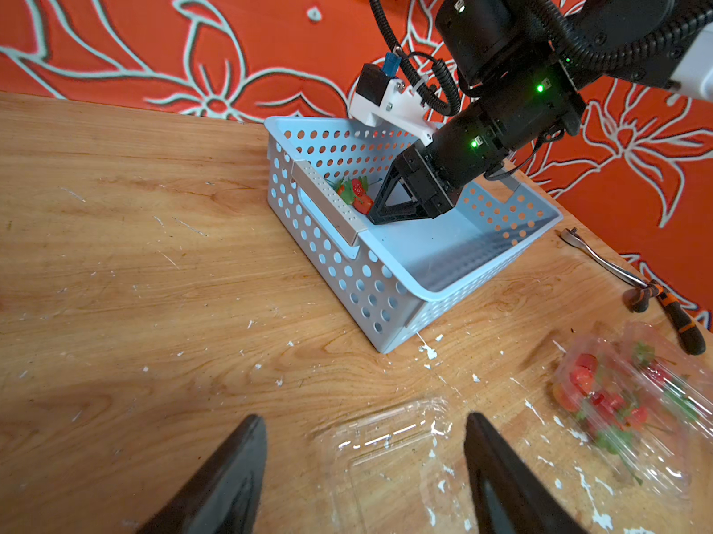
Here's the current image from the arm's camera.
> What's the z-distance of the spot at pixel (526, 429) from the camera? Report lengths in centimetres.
The spot at pixel (526, 429) is at a depth of 24.4 cm.
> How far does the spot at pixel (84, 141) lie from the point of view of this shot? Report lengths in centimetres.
The distance between the lens and the spot at pixel (84, 141) is 28.8 cm.
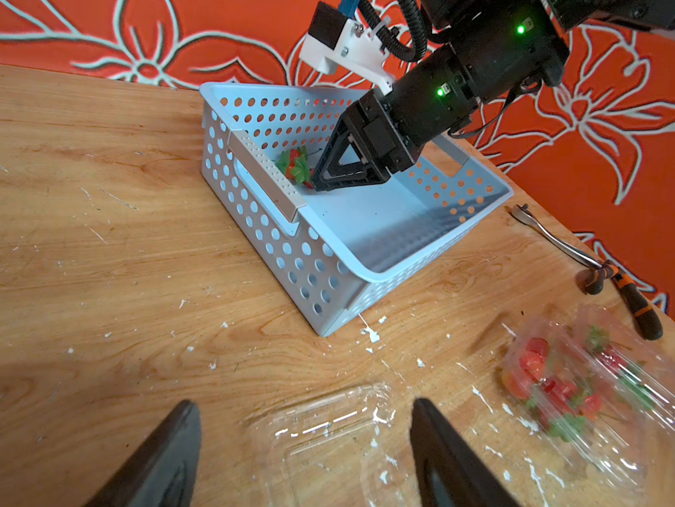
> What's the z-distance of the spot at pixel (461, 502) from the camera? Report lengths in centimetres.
The spot at pixel (461, 502) is at a depth of 6.8 cm.
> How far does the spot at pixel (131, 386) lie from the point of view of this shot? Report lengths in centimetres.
The distance between the lens and the spot at pixel (131, 386) is 17.0 cm.
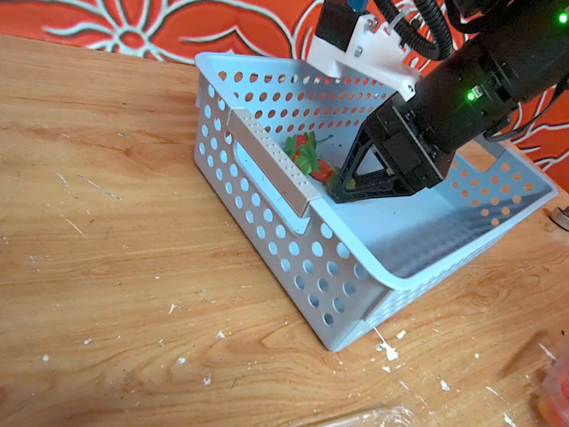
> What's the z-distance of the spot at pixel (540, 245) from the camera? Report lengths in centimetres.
The spot at pixel (540, 245) is at a depth of 44.1 cm.
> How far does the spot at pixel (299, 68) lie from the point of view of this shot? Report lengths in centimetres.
The distance between the lens and the spot at pixel (299, 68) is 32.4 cm.
